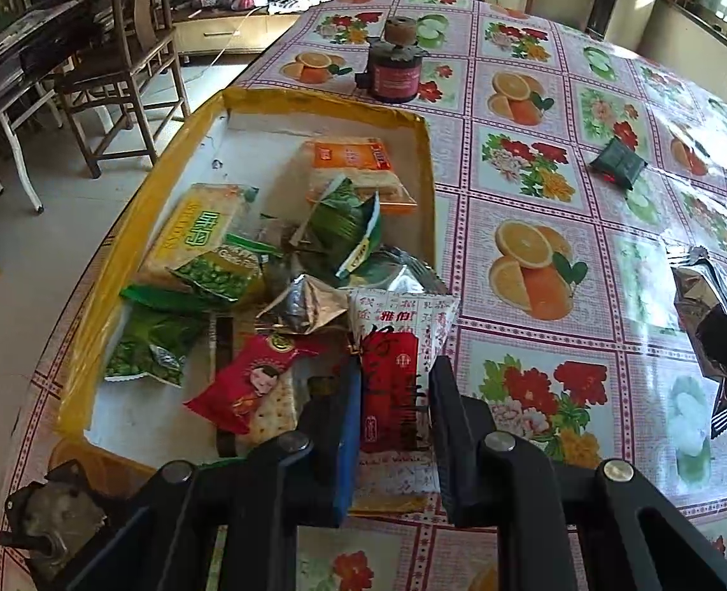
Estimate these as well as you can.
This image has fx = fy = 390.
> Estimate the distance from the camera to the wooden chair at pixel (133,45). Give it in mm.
1048
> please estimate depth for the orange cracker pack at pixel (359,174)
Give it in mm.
238
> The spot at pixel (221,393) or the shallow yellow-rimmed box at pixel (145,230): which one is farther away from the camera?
shallow yellow-rimmed box at pixel (145,230)
